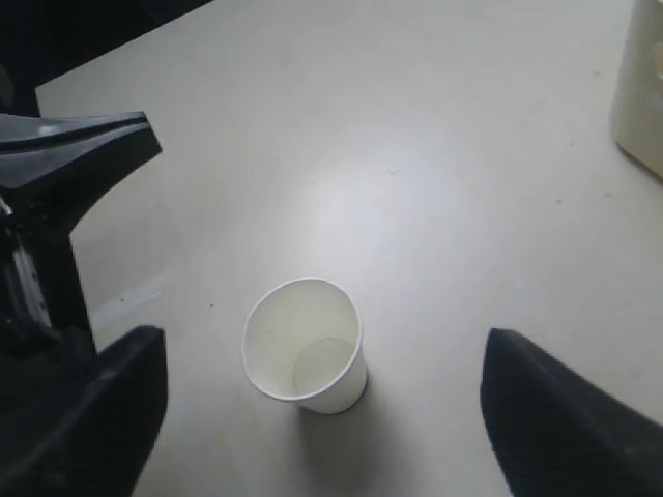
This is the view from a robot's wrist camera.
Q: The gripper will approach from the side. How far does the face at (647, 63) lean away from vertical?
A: about 4 deg
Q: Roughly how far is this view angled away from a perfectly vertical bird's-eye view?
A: about 33 deg
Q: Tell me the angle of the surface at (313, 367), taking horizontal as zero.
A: about 2 deg
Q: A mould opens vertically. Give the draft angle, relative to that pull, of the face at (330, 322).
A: about 2 deg
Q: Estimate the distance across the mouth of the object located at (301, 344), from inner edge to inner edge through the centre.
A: about 0.068 m
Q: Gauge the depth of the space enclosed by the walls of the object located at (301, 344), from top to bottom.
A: about 0.080 m
